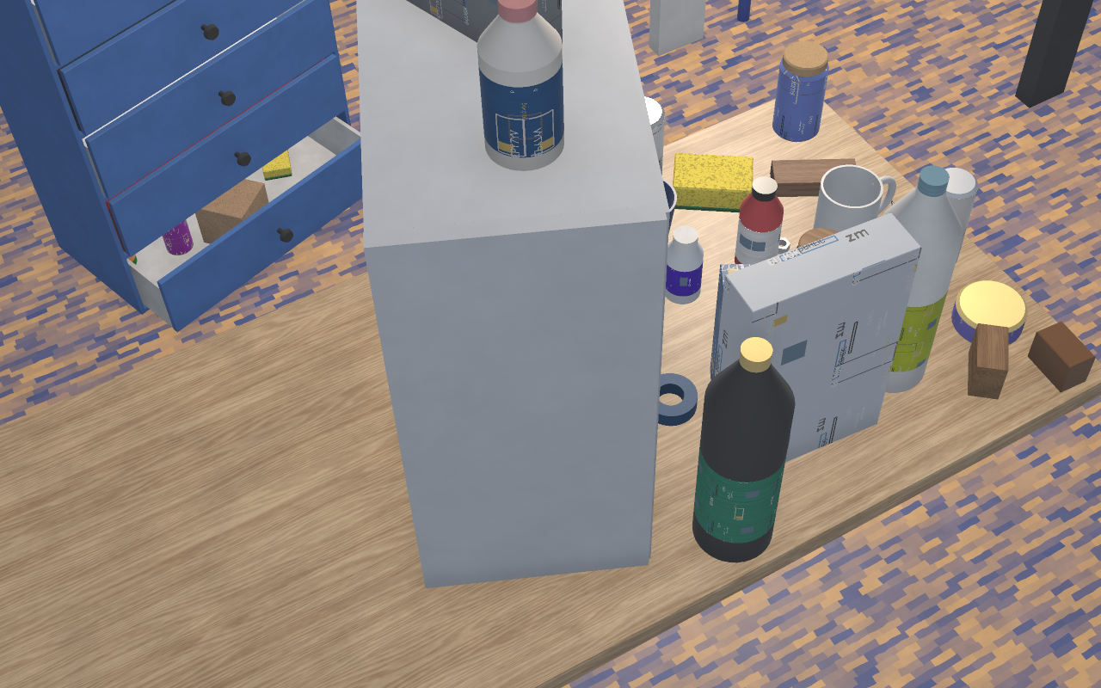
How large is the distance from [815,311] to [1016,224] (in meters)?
1.579

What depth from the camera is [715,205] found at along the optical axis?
1.891 meters

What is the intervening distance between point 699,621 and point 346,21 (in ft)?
5.590

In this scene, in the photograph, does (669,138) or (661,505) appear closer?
(661,505)

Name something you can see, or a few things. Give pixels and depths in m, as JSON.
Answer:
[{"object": "bottle", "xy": [742, 455], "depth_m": 1.409}]

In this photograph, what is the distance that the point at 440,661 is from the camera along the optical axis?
149.8cm

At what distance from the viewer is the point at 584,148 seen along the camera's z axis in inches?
47.56

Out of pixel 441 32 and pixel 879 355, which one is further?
pixel 879 355

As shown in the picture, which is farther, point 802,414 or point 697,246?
point 697,246

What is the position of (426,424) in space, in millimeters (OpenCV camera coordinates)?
(-114, 74, 1328)

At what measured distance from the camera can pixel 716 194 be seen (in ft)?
6.151

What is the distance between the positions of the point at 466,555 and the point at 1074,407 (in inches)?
29.49

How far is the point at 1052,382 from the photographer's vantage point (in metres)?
1.704

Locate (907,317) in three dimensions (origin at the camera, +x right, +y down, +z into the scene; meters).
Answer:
(0.394, -0.029, 1.598)

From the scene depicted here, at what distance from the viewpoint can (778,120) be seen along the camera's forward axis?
6.437ft

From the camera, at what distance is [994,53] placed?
10.485 ft

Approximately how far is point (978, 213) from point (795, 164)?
1.108 m

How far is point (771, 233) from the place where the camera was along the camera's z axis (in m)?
1.768
